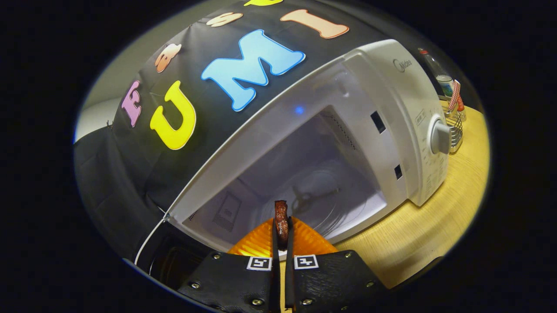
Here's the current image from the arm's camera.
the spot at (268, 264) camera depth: 5.5cm
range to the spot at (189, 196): 12.5cm
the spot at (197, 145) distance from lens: 50.7cm
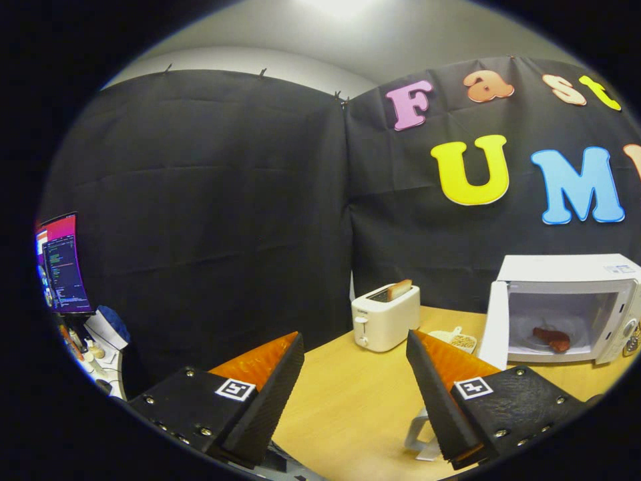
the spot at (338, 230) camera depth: 95.7cm
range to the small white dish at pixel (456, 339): 43.7cm
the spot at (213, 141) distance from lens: 66.2cm
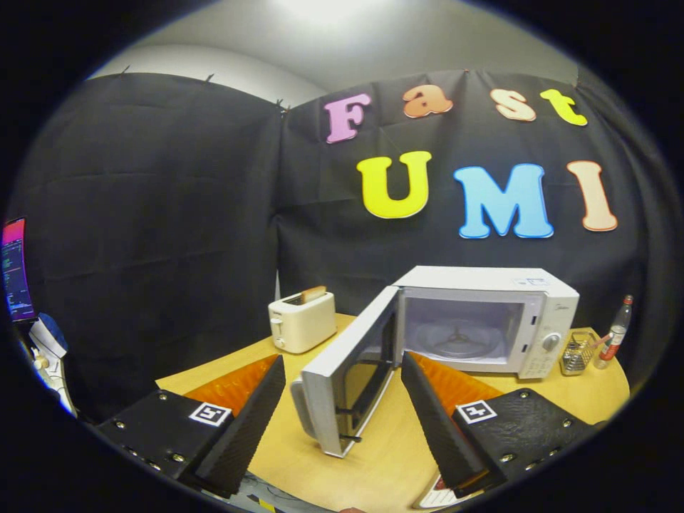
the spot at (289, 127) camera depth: 106.7cm
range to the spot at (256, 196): 97.9cm
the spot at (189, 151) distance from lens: 68.9cm
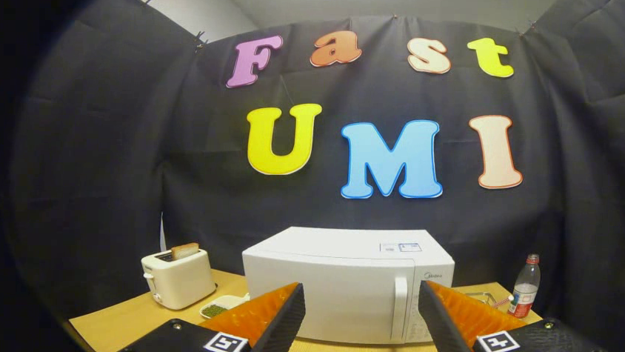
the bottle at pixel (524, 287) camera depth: 29.8cm
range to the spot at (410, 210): 72.2cm
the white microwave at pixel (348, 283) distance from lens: 36.4cm
